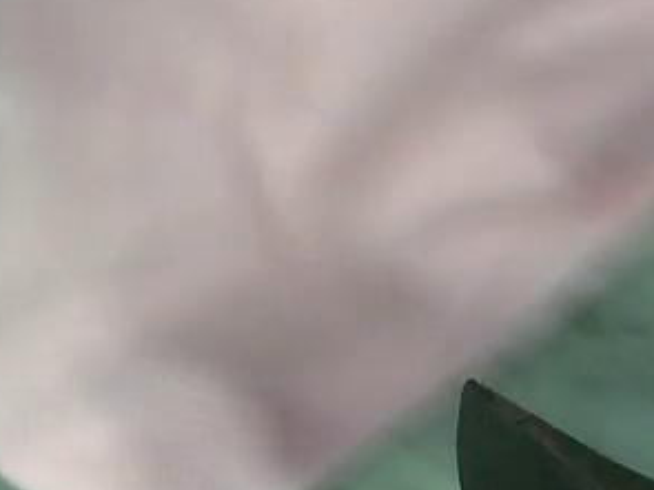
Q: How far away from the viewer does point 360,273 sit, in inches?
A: Roughly 6.8 inches from the viewpoint.
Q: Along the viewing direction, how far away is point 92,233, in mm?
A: 184 millimeters from the camera.
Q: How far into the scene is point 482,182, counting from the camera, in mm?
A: Estimated at 159 millimeters.
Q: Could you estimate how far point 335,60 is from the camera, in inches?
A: Approximately 6.2 inches.
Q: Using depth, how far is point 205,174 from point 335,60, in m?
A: Roughly 0.035 meters.
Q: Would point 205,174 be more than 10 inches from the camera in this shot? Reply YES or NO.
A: NO
